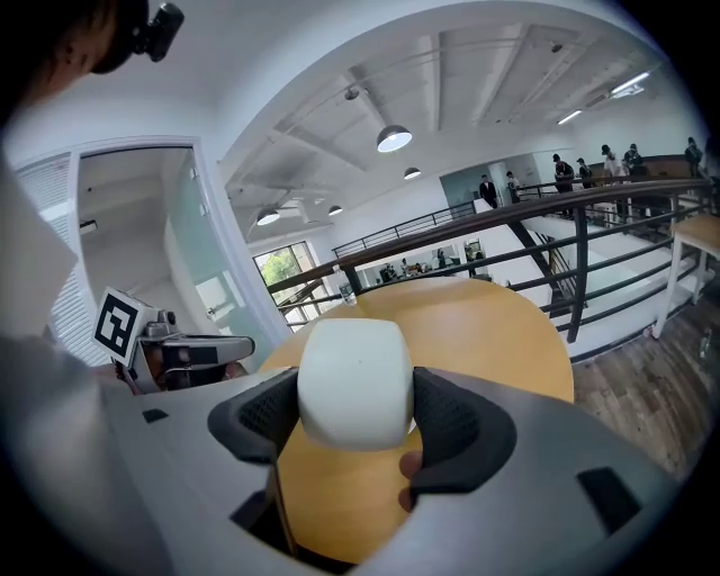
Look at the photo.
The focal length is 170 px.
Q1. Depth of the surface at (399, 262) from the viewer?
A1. About 20.0 ft.

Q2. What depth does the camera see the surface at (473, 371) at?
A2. About 1.0 ft.

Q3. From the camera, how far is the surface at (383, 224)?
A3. About 20.9 ft.

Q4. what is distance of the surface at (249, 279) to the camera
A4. About 3.7 ft.

